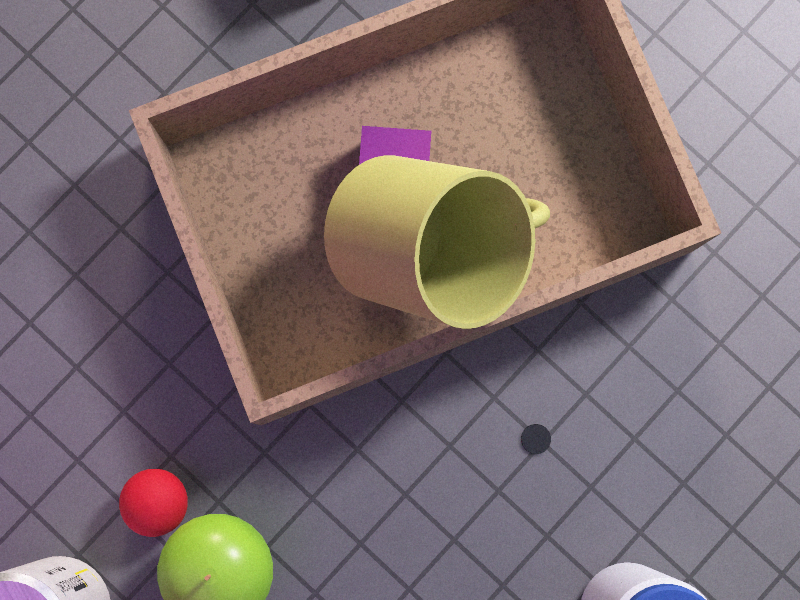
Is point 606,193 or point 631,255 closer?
point 631,255

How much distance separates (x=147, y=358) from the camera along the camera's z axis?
844 millimetres

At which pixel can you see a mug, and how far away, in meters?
[455,244], 0.807 meters

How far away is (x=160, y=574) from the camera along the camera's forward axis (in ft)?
2.567

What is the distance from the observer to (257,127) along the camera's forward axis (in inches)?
33.85

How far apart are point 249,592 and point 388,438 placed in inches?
5.28

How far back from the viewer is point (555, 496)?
33.01 inches

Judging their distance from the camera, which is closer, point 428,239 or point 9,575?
point 9,575

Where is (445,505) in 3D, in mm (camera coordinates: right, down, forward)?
(29, 130, 836)

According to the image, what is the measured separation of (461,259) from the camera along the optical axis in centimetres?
80.0

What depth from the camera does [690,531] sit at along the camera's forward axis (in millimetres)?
837

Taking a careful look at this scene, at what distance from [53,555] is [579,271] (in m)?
0.380

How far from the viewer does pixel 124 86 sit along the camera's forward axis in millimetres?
864

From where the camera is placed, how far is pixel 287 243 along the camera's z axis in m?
0.851

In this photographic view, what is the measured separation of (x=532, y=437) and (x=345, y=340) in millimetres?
134

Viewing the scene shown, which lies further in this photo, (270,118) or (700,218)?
(270,118)

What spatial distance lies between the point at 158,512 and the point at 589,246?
0.319 meters

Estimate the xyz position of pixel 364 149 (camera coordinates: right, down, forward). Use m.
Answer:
(-0.022, -0.093, 0.815)
